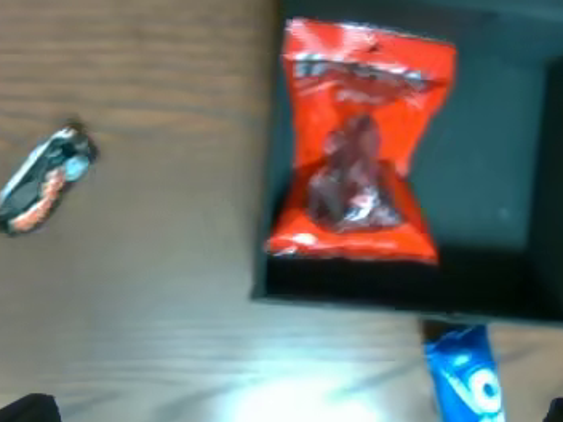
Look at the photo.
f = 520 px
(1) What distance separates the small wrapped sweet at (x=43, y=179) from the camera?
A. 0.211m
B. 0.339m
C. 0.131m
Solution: B
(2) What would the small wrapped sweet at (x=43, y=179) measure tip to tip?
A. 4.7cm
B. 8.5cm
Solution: B
